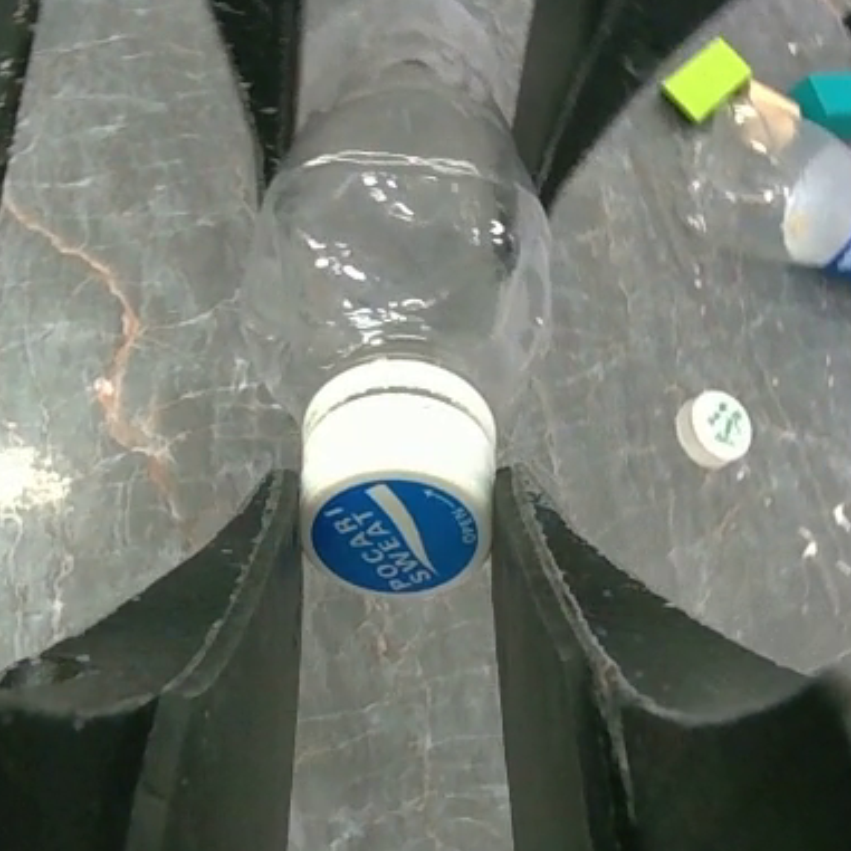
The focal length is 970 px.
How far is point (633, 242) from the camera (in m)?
0.430
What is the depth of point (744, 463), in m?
0.405
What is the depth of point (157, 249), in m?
0.347
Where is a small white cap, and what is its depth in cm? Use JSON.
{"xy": [713, 421], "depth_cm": 39.3}
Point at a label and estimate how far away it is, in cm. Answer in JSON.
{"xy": [385, 510], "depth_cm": 12.2}
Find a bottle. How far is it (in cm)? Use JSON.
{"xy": [391, 293], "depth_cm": 16.1}
